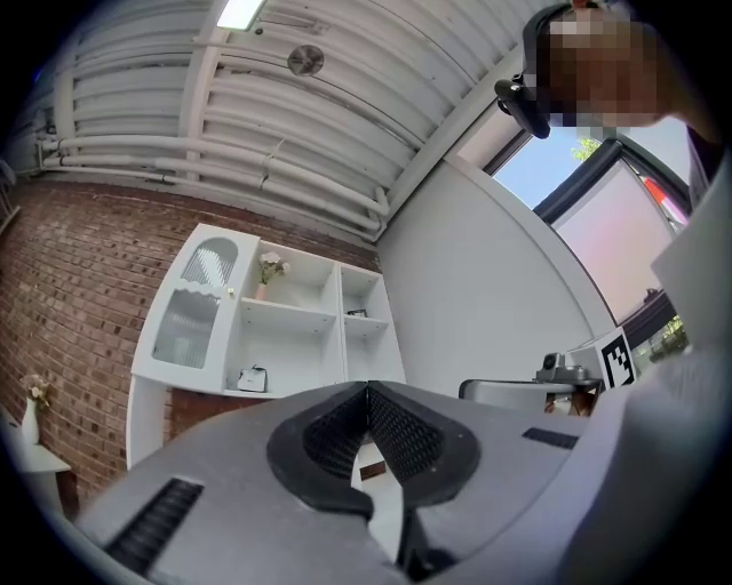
- How far is the spot at column 511, row 251 from where the picture was taken? Tell me briefly.
- Close to 0.723 meters.
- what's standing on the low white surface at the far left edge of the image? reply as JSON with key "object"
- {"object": "white vase with flowers"}
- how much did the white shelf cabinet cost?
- Can't tell the cabinet's price from a photo.
- camera to the spot at column 415, row 330 distance pls
Tell me briefly.
- Approximately 1.160 meters.
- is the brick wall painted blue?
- No, the bricks are reddish-brown.
- How much further from the camera does the spot at column 309, row 145 appear to be than the plain white wall at column 479, row 297? Answer in a sentence.
- It's 0.336 meters farther away.
